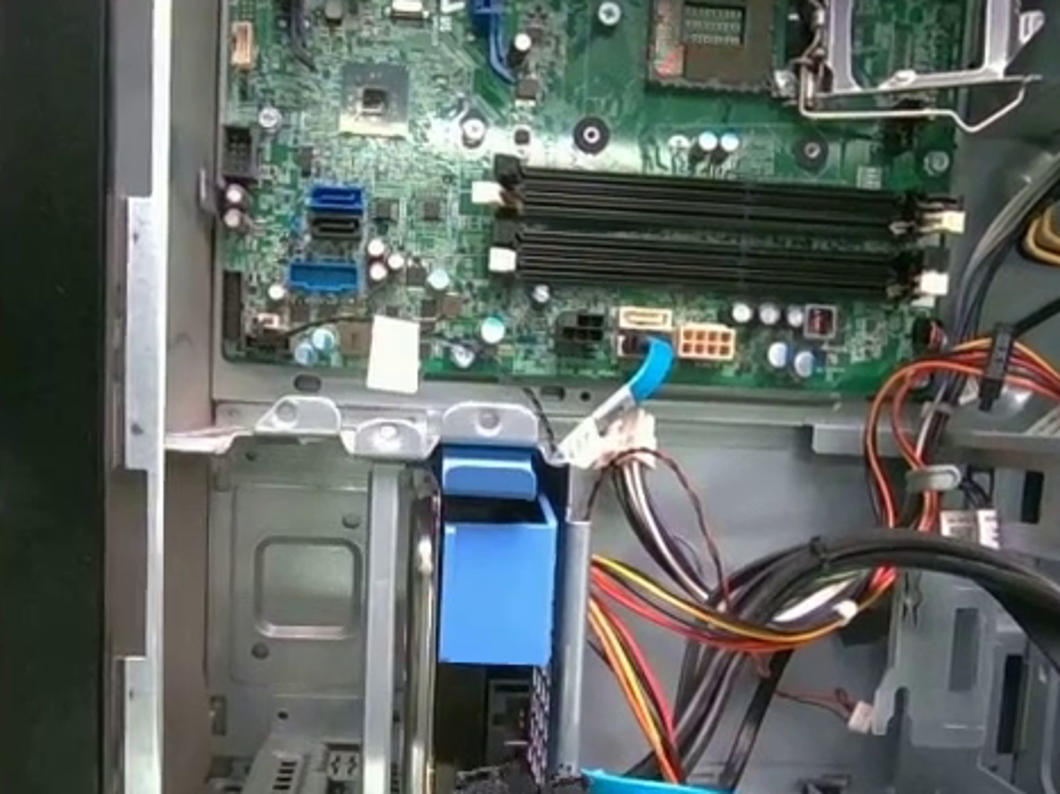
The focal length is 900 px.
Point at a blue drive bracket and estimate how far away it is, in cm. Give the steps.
Position in the image: (502, 527)
Opposite edges: (496, 665), (500, 448)
Apparent size = √((500 − 496)² + (665 − 448)²) = 217 px
Actual size ≈ 4.1 cm
Depth = focal length × actual size ÷ apparent size = 900 × 4.1 ÷ 217 = 17.0 cm
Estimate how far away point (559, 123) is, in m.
0.297
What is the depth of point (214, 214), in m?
0.289
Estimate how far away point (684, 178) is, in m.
0.298
